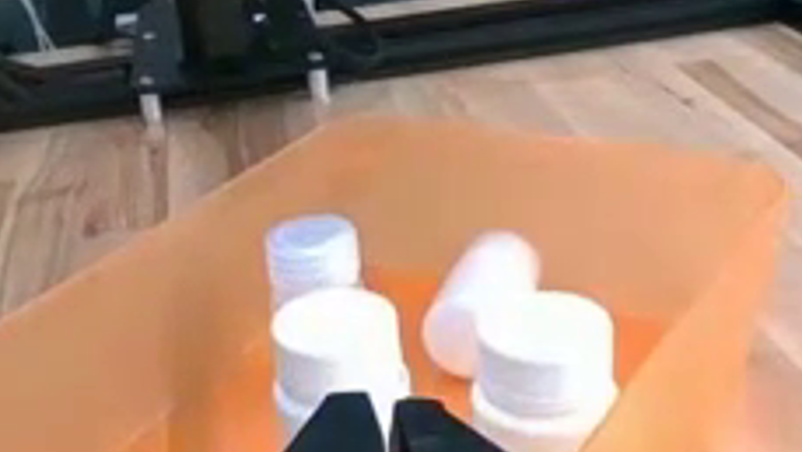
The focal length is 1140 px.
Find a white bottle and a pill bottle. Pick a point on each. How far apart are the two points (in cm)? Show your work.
White bottle: pixel (544, 387), depth: about 28.9 cm
Pill bottle: pixel (313, 247), depth: about 38.2 cm
Difference across the image: about 6.7 cm
Depth difference = 38.2 - 28.9 = 9.3 cm
Straight-line distance = sqrt(difference across the image^2 + depth difference^2) = sqrt(6.7^2 + 9.3^2) = 11.5 cm
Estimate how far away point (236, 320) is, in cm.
44.3
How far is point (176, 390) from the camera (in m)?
0.417
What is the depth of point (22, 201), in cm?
60.8
